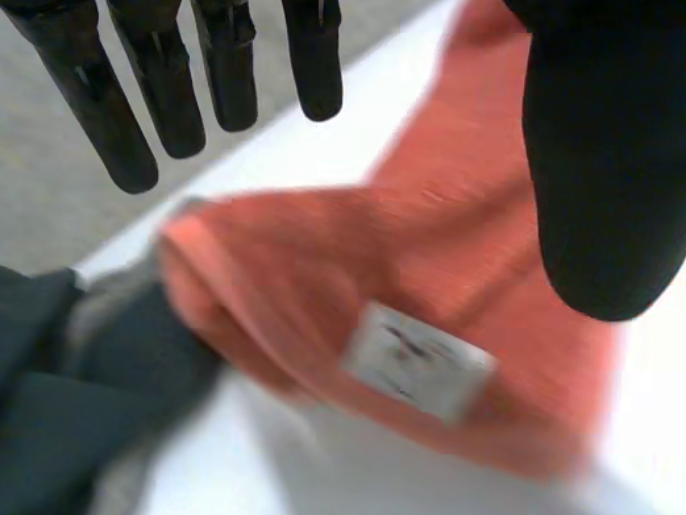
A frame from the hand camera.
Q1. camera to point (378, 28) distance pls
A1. Approx. 73.0 cm

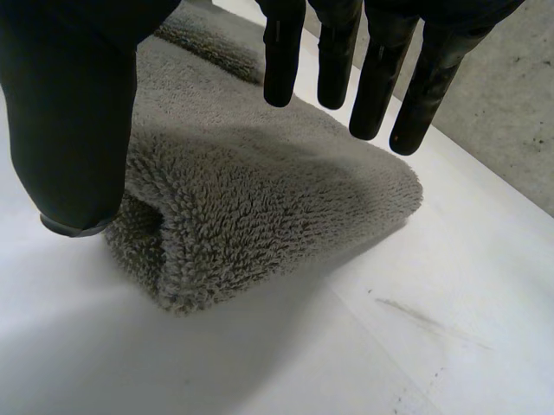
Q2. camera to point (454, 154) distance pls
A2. Approx. 52.7 cm

